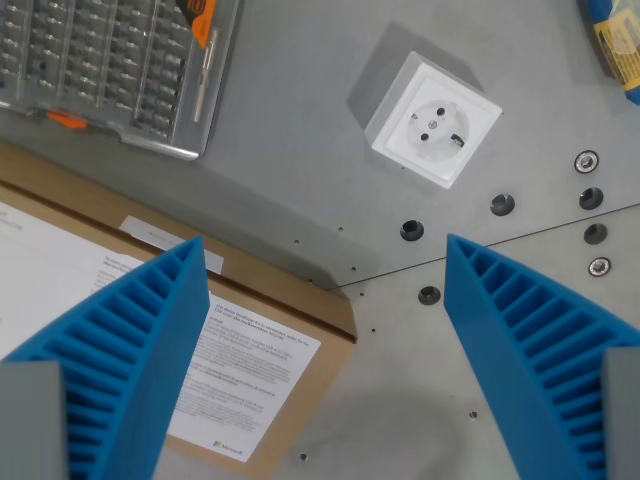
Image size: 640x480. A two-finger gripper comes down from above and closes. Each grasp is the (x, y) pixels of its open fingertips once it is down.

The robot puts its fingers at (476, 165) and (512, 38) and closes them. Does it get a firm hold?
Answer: No

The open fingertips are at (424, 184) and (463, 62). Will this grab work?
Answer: Yes

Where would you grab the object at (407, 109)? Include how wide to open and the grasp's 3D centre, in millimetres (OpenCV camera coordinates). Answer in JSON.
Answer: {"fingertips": [[383, 161], [486, 77]], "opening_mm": 86, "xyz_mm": [75, -85, 412]}

